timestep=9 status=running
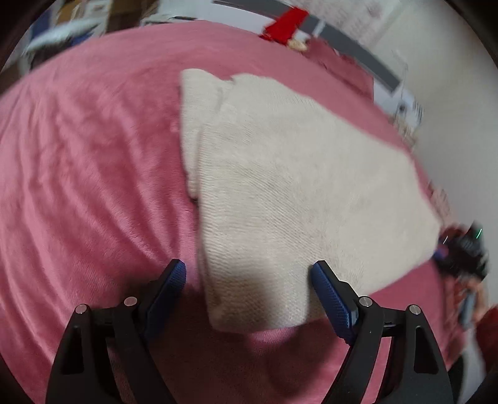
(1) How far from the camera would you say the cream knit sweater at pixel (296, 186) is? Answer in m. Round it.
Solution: About 0.13m.
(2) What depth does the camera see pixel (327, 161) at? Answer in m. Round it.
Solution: About 0.16m.
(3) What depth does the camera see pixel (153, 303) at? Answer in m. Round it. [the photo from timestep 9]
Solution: About 0.06m.
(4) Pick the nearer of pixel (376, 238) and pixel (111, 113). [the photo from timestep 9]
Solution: Pixel (111, 113).
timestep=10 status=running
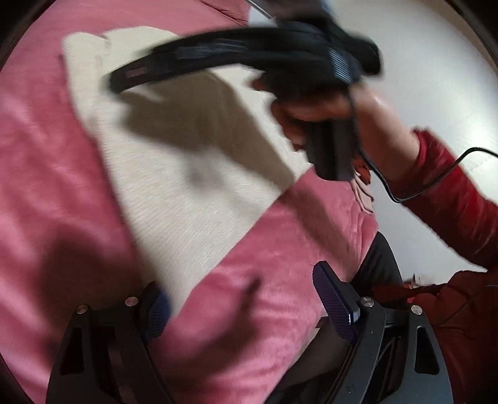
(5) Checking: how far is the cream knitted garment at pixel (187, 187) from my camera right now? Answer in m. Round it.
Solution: About 0.12m.
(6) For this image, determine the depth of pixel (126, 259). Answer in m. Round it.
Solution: About 0.08m.
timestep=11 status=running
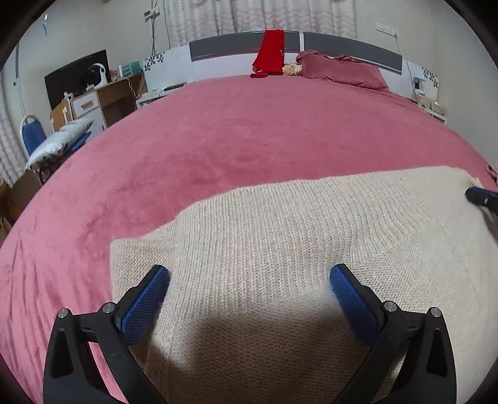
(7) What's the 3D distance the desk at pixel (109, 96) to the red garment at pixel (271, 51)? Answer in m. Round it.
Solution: About 1.43m.
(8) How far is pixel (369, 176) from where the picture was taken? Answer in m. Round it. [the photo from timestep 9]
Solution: About 0.18m.
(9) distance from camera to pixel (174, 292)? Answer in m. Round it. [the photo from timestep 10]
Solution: About 0.10m.
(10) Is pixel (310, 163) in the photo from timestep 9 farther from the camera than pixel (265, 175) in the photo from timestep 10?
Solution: No.
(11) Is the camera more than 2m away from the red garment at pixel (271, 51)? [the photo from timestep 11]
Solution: No.
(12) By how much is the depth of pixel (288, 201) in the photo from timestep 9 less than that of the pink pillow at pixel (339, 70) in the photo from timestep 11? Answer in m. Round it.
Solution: 0.83m.
